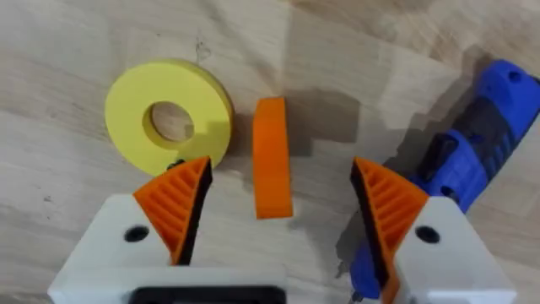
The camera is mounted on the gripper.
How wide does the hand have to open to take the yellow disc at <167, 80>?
9.0 cm
